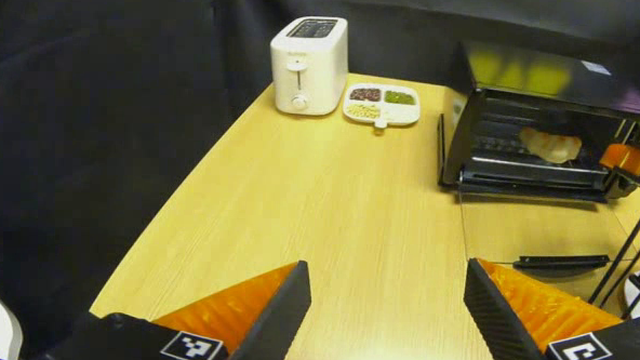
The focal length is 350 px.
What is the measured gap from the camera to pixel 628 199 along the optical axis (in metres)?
0.430

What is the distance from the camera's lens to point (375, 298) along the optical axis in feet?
1.189

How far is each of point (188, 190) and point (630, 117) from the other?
2.052 feet

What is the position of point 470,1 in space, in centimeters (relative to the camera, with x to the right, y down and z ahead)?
(33.7, -46.6, 65.8)

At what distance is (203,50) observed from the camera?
0.764m

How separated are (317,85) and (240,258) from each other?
0.355 meters

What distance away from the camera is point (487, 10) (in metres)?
0.662

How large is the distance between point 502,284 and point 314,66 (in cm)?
51.8

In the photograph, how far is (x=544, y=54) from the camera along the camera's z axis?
0.466 meters

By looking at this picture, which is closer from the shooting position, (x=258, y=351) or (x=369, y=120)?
(x=258, y=351)

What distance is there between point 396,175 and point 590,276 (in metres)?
0.328

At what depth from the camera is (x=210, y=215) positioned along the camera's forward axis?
1.489 feet

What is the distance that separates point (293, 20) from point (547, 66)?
606 mm

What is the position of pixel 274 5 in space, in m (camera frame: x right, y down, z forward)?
(-0.133, -0.475, 0.765)

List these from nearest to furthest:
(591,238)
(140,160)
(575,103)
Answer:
(575,103) → (591,238) → (140,160)

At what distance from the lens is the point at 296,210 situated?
0.466m

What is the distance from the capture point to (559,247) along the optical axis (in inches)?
15.38

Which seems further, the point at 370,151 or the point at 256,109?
the point at 256,109

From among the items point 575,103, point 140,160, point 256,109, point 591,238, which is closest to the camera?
point 575,103

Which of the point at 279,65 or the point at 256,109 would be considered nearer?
the point at 279,65

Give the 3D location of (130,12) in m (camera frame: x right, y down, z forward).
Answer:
(-0.399, -0.344, 0.542)

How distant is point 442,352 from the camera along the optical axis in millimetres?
305

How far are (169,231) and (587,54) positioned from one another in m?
0.992
